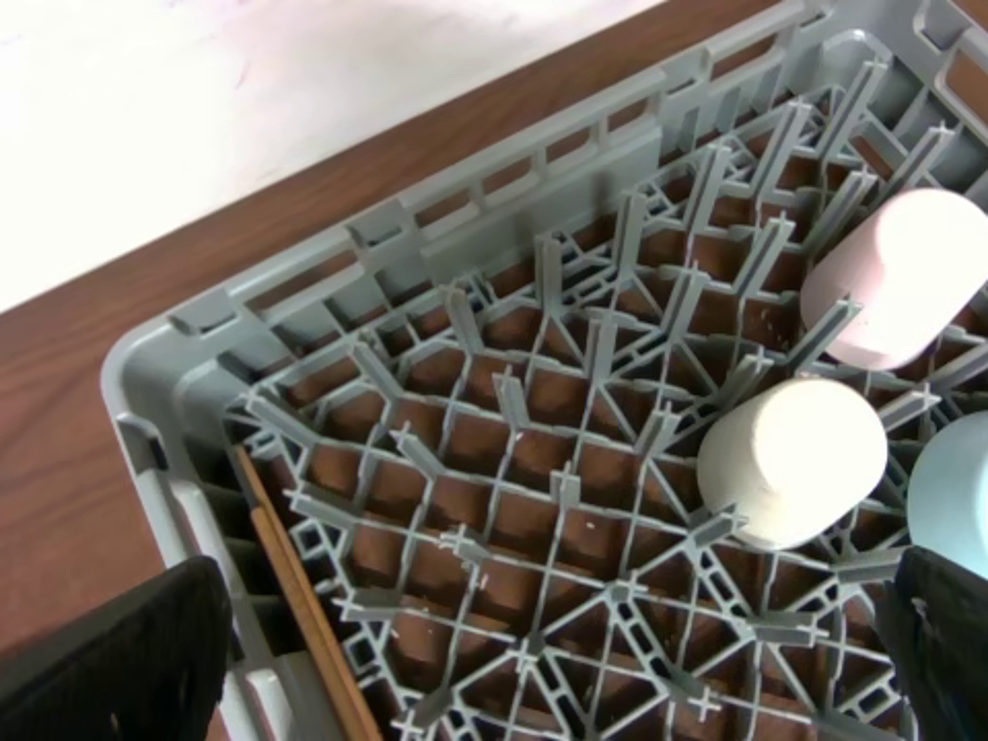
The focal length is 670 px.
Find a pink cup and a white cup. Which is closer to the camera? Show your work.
Pink cup: at (910, 264), depth ~ 31.0 cm
White cup: at (791, 453), depth ~ 27.9 cm
Comparison: 27.9 < 31.0
Answer: white cup
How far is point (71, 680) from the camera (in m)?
0.066
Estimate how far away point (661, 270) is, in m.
0.408
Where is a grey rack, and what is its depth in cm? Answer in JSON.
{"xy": [472, 367], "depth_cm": 39.9}
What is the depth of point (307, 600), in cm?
34.3
